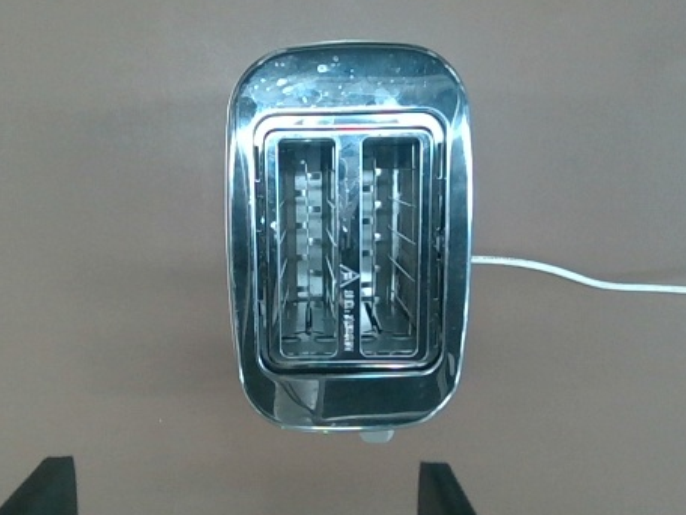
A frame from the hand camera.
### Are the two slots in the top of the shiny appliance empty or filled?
Empty

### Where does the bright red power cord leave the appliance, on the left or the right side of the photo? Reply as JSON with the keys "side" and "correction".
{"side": "right", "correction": "The cord is white, not bright red."}

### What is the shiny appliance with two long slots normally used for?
Toasting bread

### Could you estimate how far the spot at pixel (354,271) is from the camera (m)? Use a full sentence.
Measured from the camera, the spot at pixel (354,271) is 0.371 m away.

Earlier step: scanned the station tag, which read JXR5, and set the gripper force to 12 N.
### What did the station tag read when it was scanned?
JXR5

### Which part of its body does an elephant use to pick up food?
An elephant uses its trunk to pick up food.

